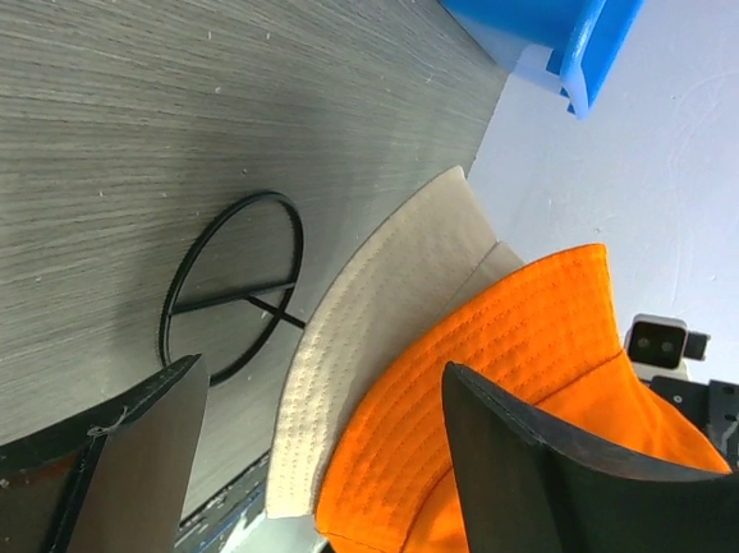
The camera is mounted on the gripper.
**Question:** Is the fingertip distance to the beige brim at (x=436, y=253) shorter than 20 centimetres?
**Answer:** Yep.

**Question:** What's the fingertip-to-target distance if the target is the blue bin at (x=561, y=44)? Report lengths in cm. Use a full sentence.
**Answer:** The distance from the fingertips to the blue bin is 31.6 centimetres.

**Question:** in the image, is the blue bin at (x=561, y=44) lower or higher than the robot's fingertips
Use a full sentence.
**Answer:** In the image, the blue bin at (x=561, y=44) appears higher than the robot's fingertips.

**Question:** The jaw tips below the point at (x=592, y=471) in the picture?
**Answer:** Nope.

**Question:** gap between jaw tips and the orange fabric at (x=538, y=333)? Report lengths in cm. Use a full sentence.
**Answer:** Right now, the orange fabric is 11.0 centimetres from the gripper tips.

